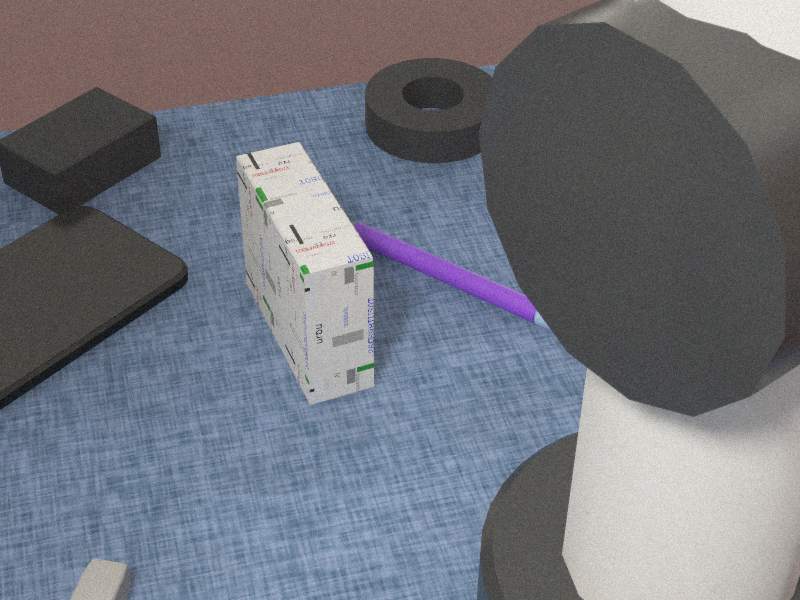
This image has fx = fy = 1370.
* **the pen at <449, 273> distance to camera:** 610 mm.
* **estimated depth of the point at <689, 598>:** 412 mm.
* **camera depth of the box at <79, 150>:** 649 mm.
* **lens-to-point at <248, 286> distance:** 613 mm.
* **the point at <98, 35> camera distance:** 2070 mm.
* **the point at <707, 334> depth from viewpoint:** 315 mm.
